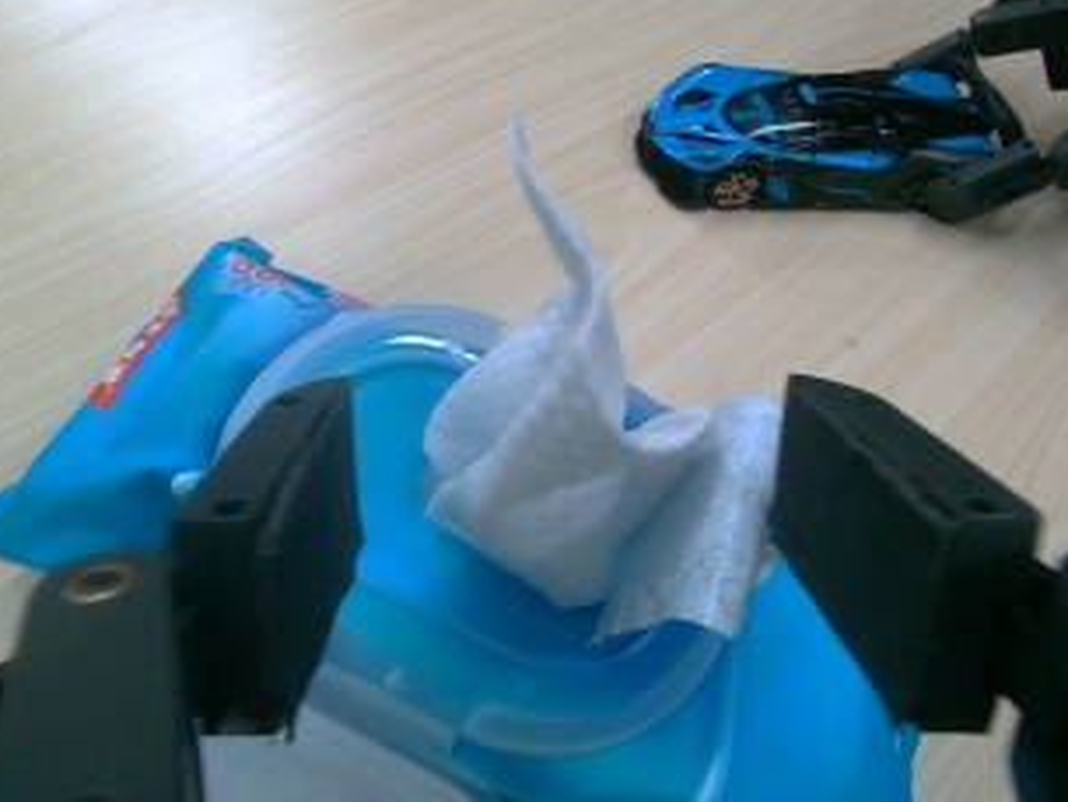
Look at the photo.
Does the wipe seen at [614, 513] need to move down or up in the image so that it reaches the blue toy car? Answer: Up
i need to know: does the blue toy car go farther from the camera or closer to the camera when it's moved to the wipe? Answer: Closer
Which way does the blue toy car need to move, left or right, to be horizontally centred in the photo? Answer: Left
